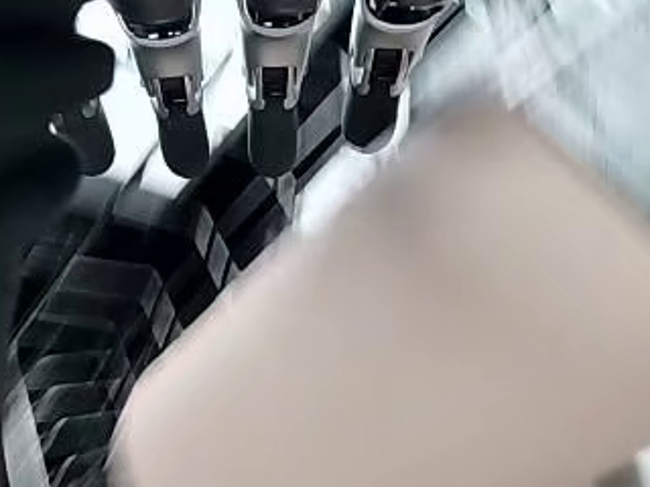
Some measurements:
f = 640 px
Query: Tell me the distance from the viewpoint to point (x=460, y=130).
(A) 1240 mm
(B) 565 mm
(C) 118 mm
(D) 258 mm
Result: C
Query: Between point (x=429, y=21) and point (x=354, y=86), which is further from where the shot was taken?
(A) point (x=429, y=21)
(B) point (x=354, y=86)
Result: B
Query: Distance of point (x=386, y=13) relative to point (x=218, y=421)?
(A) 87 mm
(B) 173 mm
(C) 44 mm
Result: A
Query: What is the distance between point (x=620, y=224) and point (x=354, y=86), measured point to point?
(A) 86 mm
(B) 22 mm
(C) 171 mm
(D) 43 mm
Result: A
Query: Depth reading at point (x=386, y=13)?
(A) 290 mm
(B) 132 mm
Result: B
